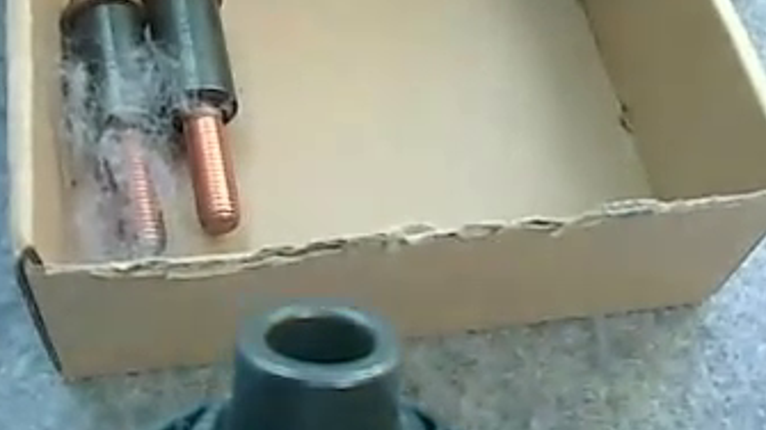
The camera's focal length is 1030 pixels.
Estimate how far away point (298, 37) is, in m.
0.276
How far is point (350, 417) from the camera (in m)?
0.111
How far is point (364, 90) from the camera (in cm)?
26.9
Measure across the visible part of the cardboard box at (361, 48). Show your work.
Real size ~ 15.3 cm
Edges: (10, 56), (748, 41)
Size in the image = sqrt((748 - 10)**2 + (56 - 41)**2) = 738 px
